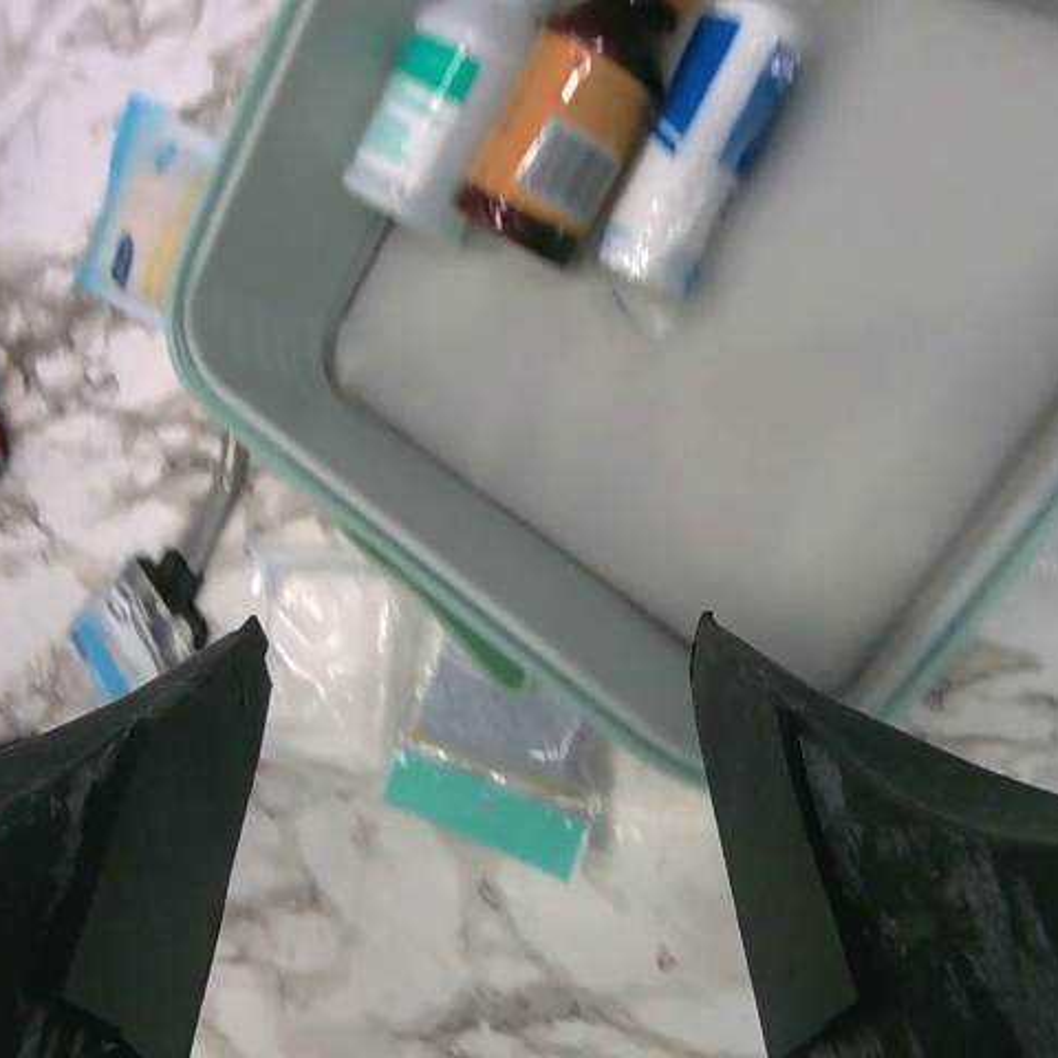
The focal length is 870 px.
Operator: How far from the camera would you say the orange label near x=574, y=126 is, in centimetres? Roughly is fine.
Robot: ~26 cm.
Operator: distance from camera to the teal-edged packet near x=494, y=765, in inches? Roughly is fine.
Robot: ~12 in.
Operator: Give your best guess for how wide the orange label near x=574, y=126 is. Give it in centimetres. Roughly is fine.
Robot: ~4 cm.
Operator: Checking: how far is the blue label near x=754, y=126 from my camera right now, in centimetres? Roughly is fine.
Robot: ~25 cm.
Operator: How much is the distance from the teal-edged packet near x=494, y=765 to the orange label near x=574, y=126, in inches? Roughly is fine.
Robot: ~8 in.
